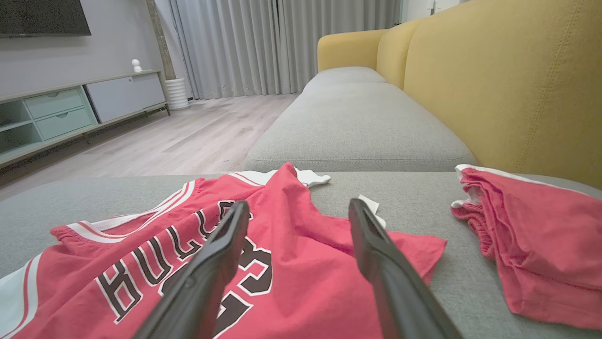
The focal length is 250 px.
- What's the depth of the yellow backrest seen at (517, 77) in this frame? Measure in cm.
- about 47.8 cm
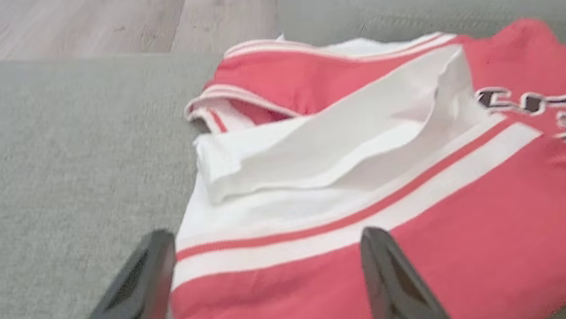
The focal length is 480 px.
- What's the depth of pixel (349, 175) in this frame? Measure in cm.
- about 17.3 cm
